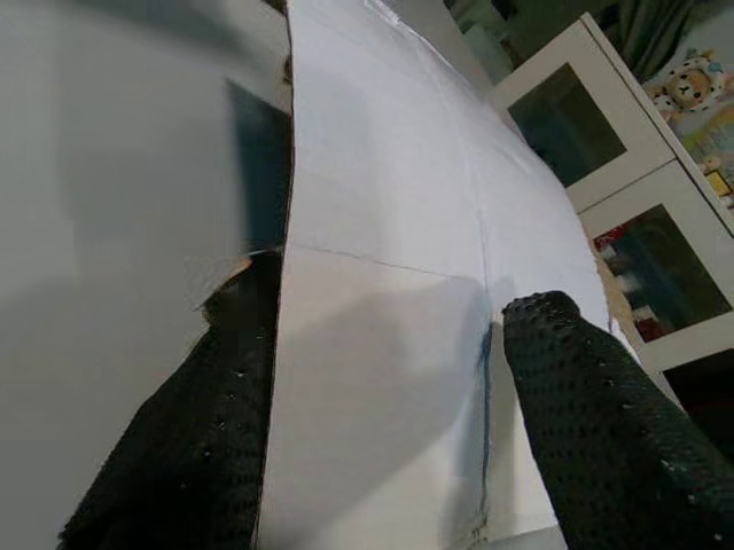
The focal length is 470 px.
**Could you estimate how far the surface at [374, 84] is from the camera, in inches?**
4.5 inches

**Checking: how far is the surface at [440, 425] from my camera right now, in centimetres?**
9.3 centimetres

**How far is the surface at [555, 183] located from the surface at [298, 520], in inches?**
6.7 inches

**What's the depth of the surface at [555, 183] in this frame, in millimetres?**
193 millimetres

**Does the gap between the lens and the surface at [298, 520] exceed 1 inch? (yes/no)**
Yes

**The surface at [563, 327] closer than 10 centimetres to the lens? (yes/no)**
Yes

